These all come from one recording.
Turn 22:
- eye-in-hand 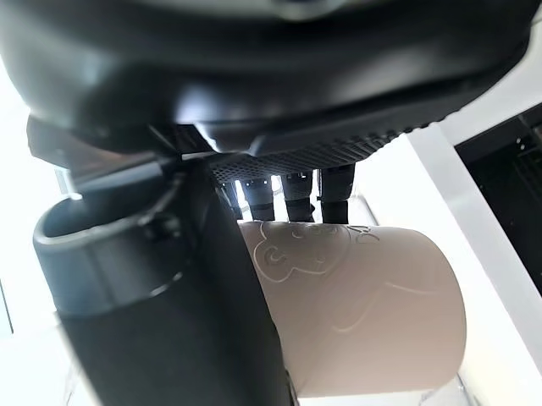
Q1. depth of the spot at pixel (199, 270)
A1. 55 mm

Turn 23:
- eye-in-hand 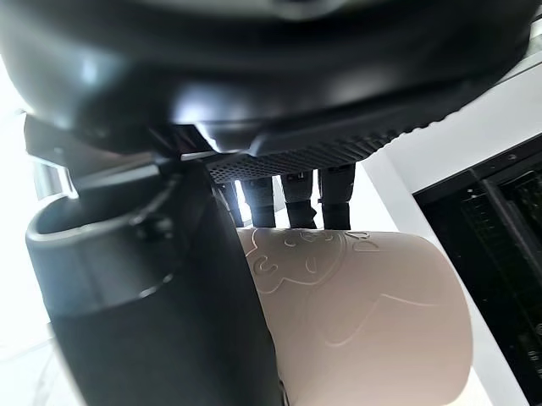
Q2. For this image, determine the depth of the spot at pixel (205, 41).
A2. 42 mm

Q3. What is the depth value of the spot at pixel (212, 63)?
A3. 45 mm

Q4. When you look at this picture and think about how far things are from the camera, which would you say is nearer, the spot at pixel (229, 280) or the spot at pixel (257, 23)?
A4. the spot at pixel (257, 23)

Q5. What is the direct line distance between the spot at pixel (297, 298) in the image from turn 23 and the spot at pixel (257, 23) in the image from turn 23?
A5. 77 mm

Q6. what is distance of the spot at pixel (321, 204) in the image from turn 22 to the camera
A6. 155 mm

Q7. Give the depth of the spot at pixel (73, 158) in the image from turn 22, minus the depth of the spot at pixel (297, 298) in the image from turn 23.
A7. -38 mm

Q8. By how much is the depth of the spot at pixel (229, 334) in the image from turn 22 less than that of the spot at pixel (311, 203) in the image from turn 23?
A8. 96 mm

